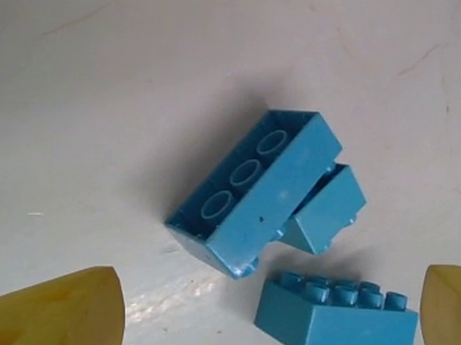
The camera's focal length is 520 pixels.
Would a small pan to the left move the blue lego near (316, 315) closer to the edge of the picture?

Yes.

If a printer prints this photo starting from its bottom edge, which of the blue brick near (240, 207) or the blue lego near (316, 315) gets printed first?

The blue lego.

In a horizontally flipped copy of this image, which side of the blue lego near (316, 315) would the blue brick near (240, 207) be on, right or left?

Right.

